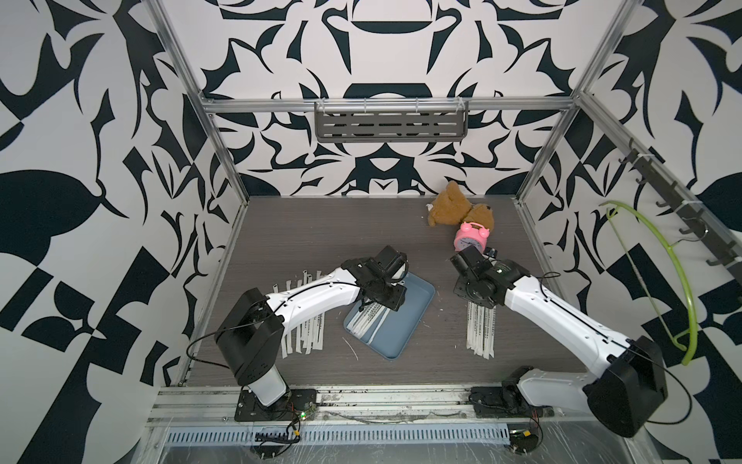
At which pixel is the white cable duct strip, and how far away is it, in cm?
(480, 432), 72.1 cm
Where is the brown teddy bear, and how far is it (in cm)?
(451, 207), 107.6 cm
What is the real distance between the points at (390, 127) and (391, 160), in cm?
19.4
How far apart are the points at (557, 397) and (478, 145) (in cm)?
82.5
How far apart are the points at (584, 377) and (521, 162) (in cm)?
84.2
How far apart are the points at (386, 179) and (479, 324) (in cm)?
64.8
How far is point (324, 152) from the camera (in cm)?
110.6
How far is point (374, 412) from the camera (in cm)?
74.7
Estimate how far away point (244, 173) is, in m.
1.169
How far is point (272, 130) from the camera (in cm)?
102.5
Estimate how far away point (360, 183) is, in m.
1.225
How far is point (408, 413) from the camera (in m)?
0.747
